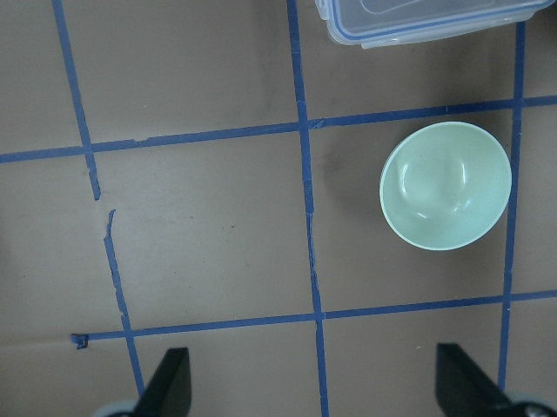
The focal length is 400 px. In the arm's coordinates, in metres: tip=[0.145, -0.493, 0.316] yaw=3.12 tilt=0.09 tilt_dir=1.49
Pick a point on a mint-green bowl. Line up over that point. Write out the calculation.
Mint-green bowl: at (446, 177)
Spot straight below the gripper: (292, 202)
Error right in the picture ≈ 0.175 m
Error up in the picture ≈ 0.026 m
Picture right, in the arm's axes = (cos(yaw), sin(yaw)) = (cos(3.12), sin(3.12)) = (-1.000, 0.022)
Picture up, in the arm's axes = (-sin(yaw), cos(yaw)) = (-0.022, -1.000)
Move = error right × picture right + error up × picture up = 0.175 × (-1.000, 0.022) + 0.026 × (-0.022, -1.000) = (-0.176, -0.022) m
Goal = tip + move = (0.145, -0.493) + (-0.176, -0.022) = (-0.031, -0.515) m
Distance to move = √((-0.176)² + (-0.022)²) = 0.177 m
Lined up before moving (within 0.02 m)? 0.177 ≥ 0.02, so no
